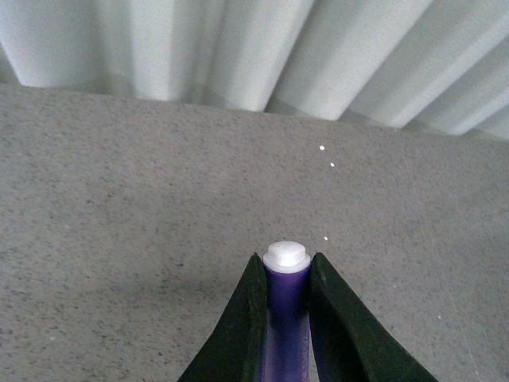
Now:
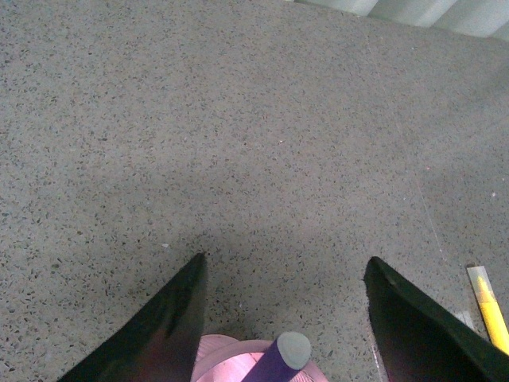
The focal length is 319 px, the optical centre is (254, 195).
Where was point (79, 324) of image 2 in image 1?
out of view
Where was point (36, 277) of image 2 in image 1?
out of view
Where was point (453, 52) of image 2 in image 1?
[485, 159]
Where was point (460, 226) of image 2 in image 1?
[497, 347]
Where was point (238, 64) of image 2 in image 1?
[291, 186]
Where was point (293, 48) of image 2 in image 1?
[337, 168]
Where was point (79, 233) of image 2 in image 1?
[160, 355]
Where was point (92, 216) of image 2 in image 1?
[171, 338]
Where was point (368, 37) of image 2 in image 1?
[405, 151]
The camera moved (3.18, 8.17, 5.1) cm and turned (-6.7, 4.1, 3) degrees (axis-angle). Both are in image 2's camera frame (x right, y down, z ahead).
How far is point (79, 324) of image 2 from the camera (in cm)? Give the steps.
Match in image 1: out of view, so can't triangulate
Depth ≈ 20.4 cm
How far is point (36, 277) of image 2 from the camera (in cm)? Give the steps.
Match in image 1: out of view, so can't triangulate
Depth ≈ 20.7 cm
